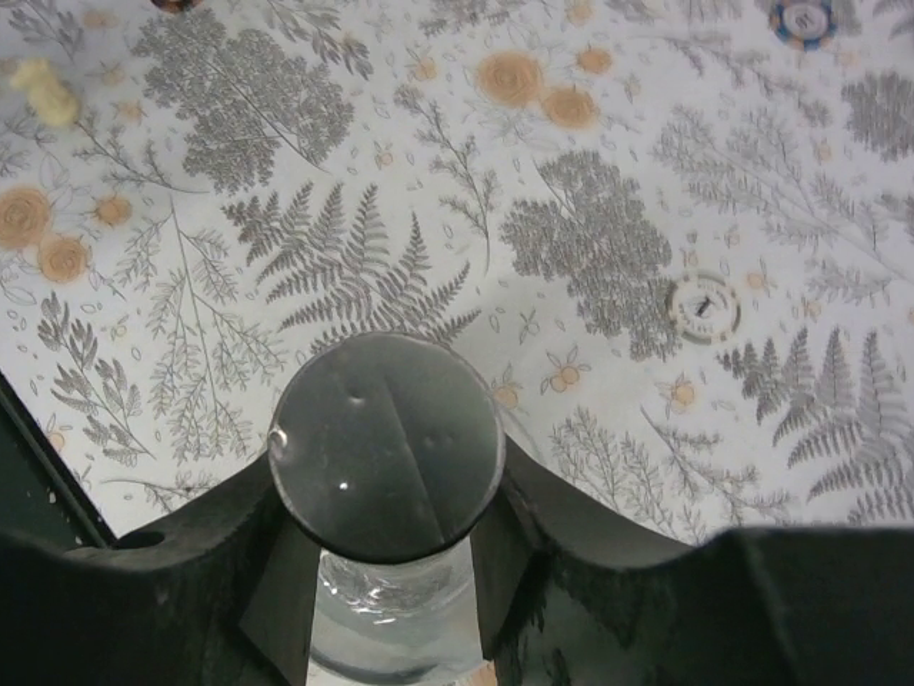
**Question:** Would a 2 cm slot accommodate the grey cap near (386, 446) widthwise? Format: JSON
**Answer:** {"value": false}

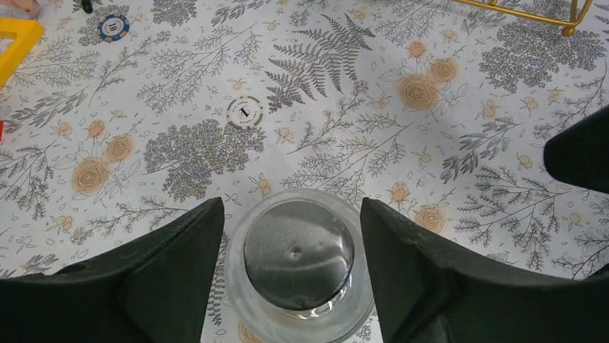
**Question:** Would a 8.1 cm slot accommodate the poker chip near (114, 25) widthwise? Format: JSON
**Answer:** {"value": true}

